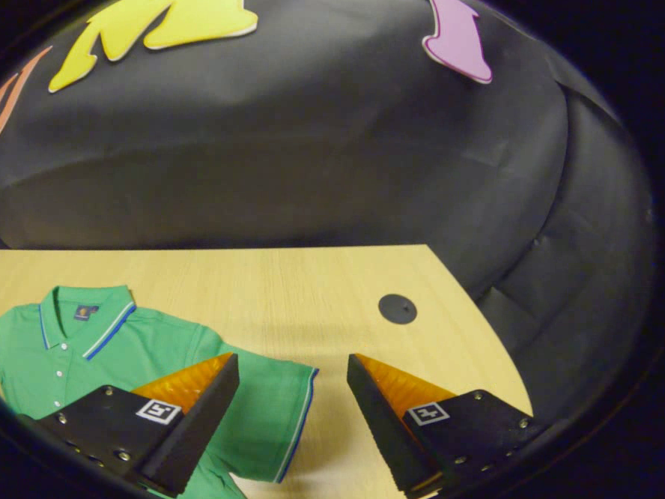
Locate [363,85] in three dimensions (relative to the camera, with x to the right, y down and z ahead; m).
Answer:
(0.049, -0.226, 0.229)

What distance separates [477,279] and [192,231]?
2.132 ft

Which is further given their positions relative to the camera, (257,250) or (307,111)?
(257,250)

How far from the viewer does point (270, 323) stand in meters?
0.247

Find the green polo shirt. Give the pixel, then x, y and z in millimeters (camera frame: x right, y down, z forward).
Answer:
[143, 357], at (-184, 126, 161)

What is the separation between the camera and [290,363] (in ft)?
0.696

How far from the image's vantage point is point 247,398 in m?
0.171

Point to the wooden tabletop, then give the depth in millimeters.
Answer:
(263, 282), 293 millimeters

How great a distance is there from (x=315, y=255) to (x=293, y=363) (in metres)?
0.183

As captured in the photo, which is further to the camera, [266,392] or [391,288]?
[391,288]

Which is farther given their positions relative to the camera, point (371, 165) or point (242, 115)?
point (371, 165)

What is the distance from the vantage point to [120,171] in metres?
0.208

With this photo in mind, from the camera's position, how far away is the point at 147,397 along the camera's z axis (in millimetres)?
57

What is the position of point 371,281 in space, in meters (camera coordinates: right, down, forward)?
(0.055, 0.050, 0.331)

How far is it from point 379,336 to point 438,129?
0.327 meters

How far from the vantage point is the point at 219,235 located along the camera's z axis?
0.328 m

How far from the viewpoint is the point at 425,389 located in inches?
3.67

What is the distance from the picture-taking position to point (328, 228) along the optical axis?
1.222ft

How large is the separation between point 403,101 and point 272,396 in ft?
1.349
